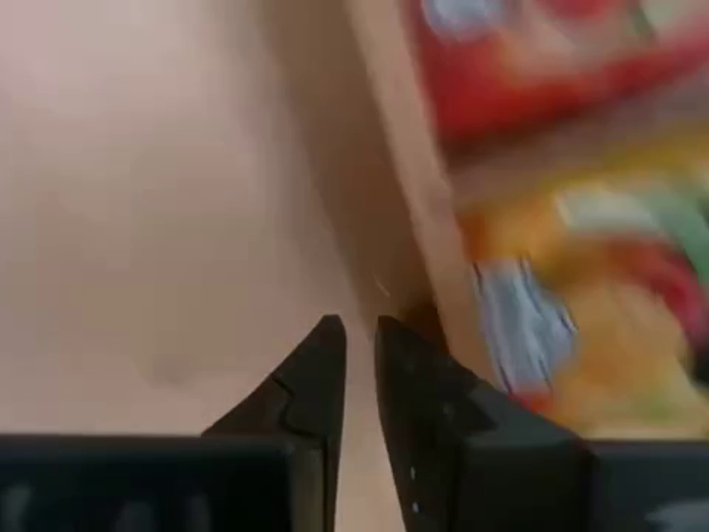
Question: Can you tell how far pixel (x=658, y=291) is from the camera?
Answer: 0.097 m.

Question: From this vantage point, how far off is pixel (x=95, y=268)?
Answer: 0.107 m.

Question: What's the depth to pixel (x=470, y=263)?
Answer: 0.104 m.

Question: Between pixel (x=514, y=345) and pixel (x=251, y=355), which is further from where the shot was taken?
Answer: Pixel (x=251, y=355).

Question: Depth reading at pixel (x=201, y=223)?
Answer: 0.114 m.

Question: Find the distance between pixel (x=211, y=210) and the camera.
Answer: 0.114 m.

